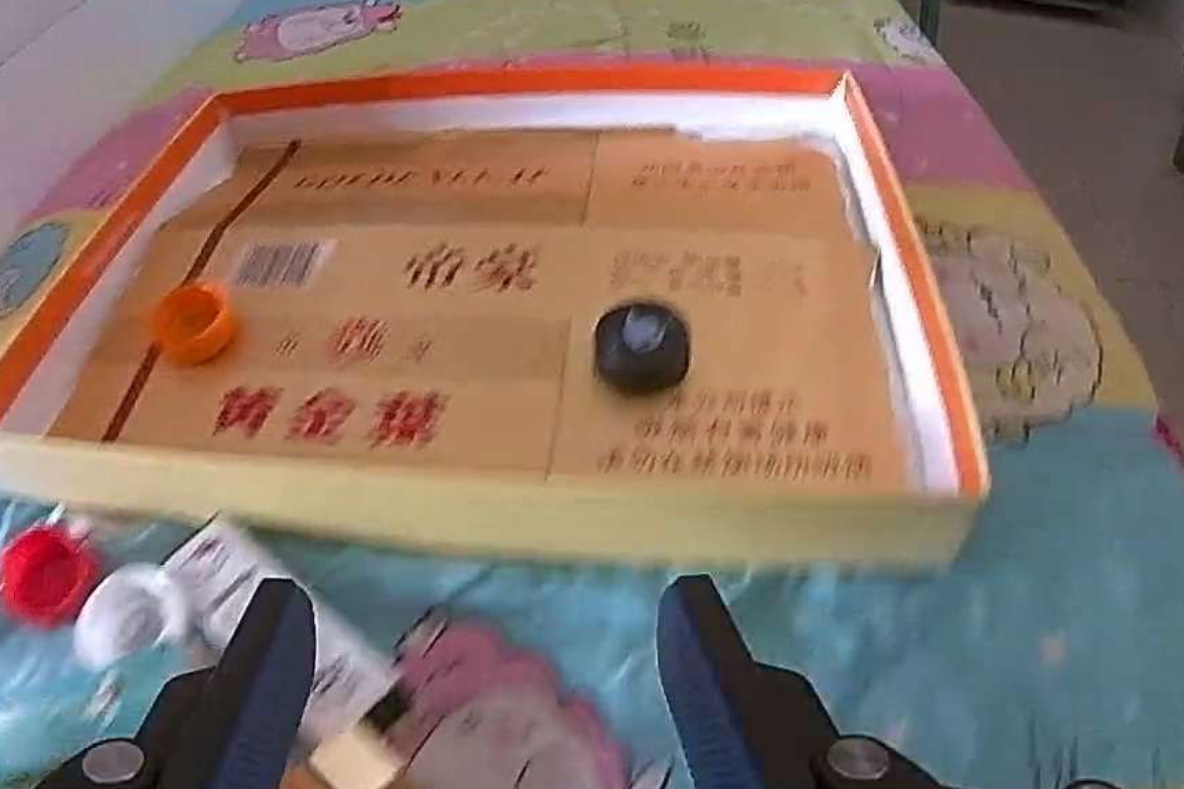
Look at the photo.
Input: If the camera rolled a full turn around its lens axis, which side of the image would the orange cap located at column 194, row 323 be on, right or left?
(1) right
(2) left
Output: 2
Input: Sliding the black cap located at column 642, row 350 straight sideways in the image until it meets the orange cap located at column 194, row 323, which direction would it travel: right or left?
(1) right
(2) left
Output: 2
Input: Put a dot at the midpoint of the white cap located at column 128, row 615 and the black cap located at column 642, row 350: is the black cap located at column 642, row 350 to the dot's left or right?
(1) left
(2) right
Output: 2
